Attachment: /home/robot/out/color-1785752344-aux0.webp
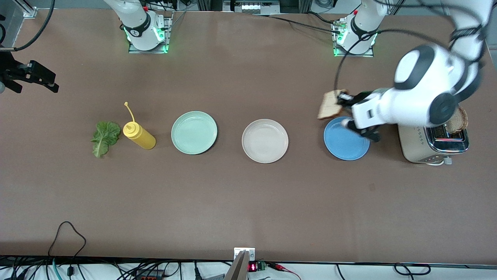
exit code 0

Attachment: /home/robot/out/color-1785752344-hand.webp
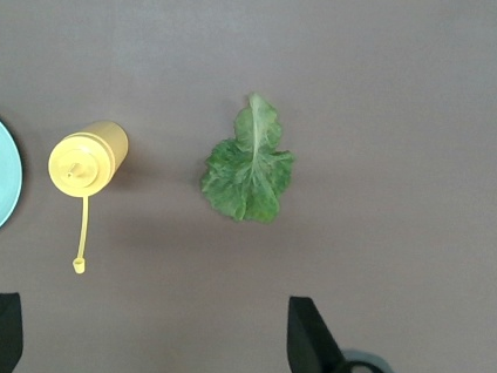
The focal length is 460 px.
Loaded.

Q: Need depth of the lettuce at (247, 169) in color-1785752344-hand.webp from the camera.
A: The camera is 23.3 inches from the lettuce at (247, 169) in color-1785752344-hand.webp.
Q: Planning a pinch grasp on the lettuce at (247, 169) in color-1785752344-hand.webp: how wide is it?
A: It's about 4.3 inches across.
